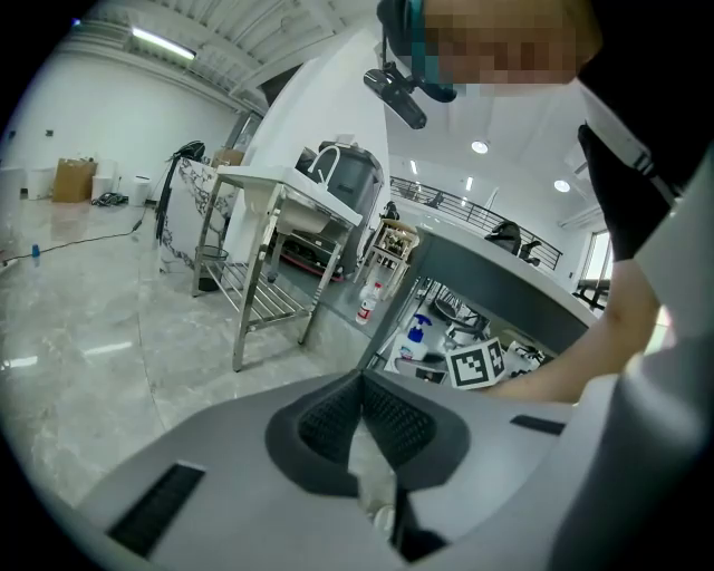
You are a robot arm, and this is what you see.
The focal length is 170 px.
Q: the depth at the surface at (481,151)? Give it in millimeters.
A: 3706 millimeters
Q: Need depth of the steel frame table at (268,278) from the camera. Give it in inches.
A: 32.5 inches
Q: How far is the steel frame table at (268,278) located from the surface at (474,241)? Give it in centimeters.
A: 88.1 centimeters
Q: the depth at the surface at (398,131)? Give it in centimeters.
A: 490.7 centimeters
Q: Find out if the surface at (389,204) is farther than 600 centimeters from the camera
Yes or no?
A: No
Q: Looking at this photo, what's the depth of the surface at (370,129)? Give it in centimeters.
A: 248.4 centimeters
